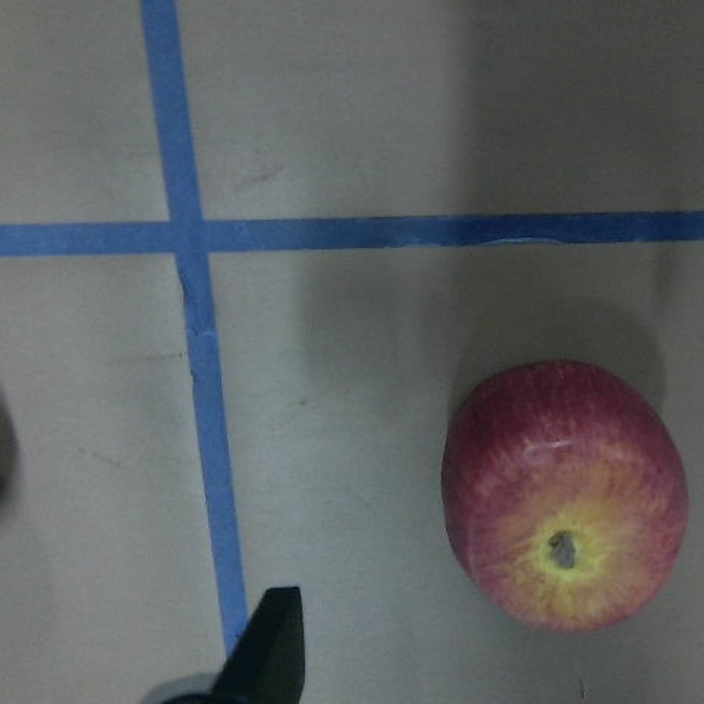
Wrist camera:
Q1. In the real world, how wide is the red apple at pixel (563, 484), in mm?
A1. Close to 69 millimetres.

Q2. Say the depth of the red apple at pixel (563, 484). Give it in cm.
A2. Somewhere near 18.5 centimetres.

